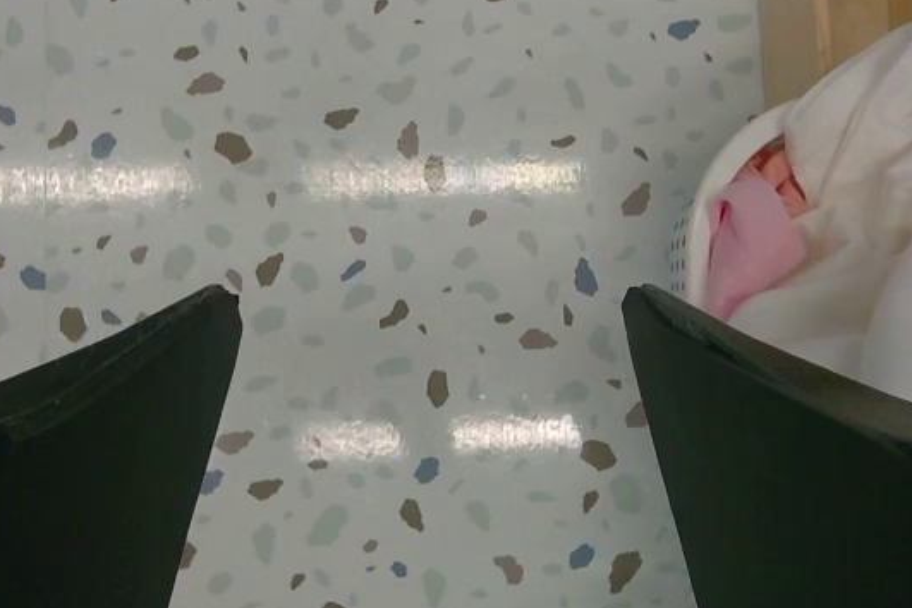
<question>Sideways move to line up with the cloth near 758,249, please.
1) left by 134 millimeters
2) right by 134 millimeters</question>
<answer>2) right by 134 millimeters</answer>
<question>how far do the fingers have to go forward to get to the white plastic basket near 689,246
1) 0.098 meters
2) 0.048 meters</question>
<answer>1) 0.098 meters</answer>
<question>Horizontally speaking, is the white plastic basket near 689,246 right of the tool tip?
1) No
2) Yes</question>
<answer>2) Yes</answer>
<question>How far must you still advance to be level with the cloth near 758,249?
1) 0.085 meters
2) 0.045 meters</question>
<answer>1) 0.085 meters</answer>
